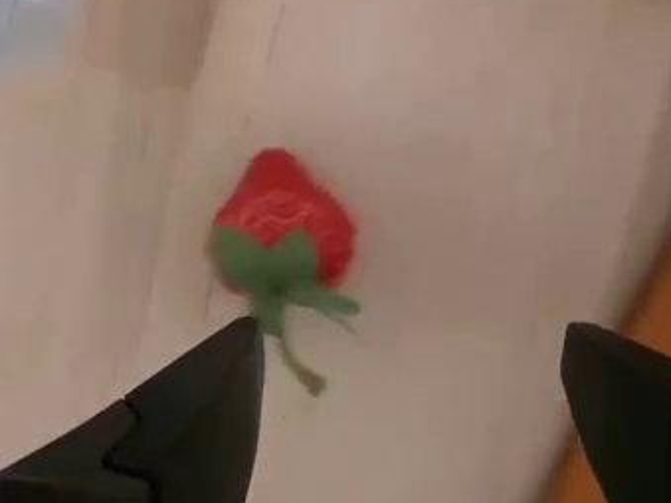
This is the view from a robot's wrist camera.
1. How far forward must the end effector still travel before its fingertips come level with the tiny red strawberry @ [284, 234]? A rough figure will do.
Approx. 3 cm.
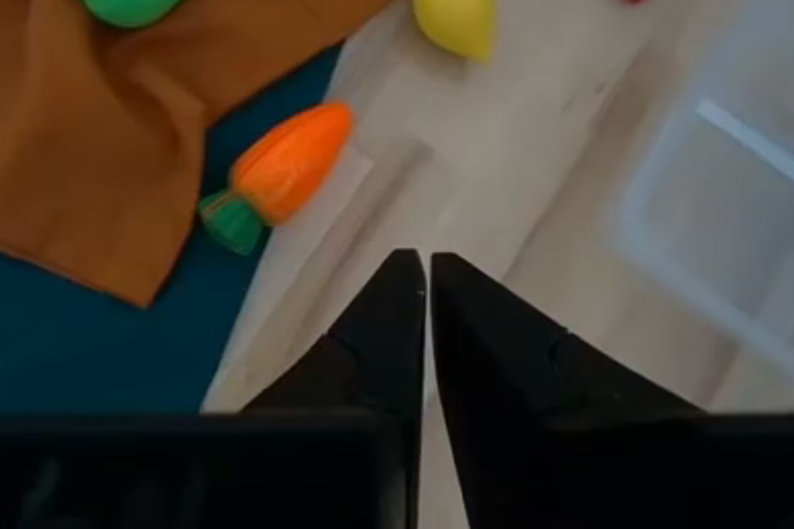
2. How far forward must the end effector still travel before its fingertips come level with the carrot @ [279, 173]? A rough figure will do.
Approx. 20 cm.
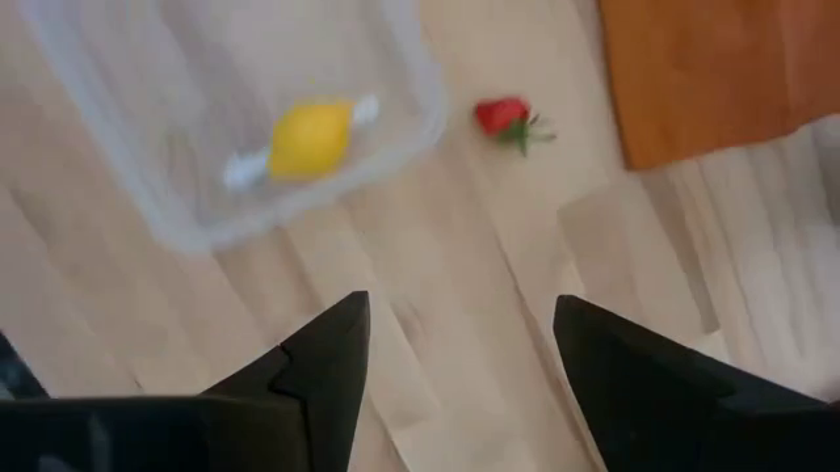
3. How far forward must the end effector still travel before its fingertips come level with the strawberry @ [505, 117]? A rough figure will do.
Approx. 18 cm.
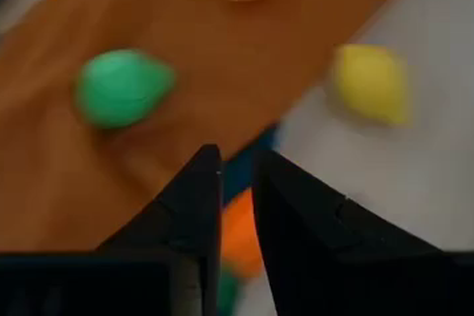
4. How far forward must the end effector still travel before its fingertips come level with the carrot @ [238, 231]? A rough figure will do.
Approx. 11 cm.
